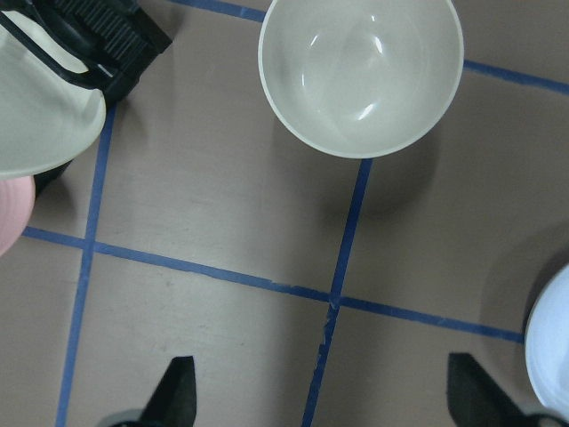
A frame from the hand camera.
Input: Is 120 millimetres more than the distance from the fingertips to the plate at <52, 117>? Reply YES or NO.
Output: NO
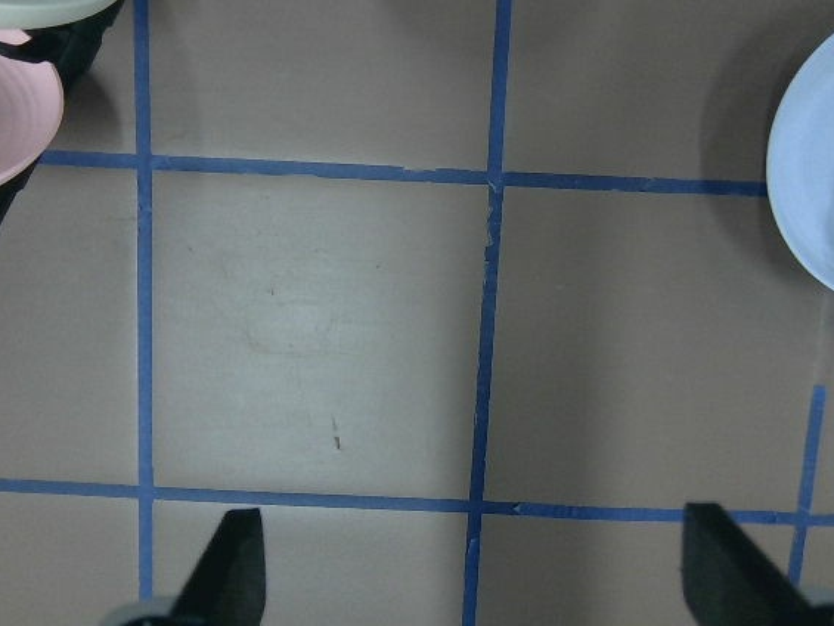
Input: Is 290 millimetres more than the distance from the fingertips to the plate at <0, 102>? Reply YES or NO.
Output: NO
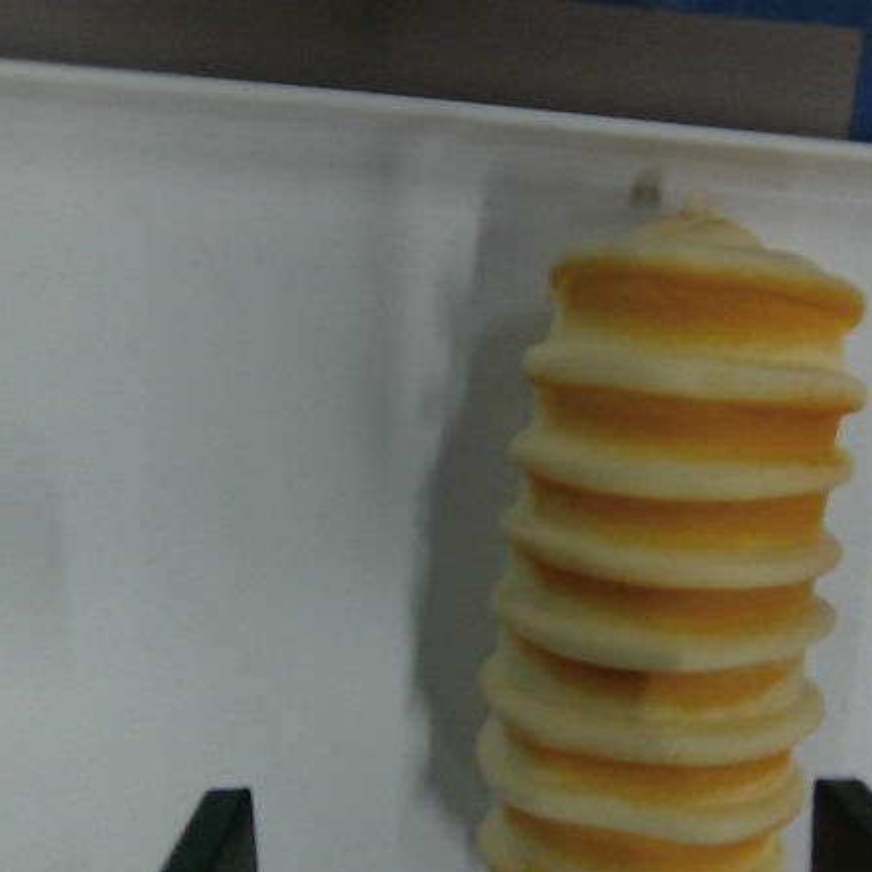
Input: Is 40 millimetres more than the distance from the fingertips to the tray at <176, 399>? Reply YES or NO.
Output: NO
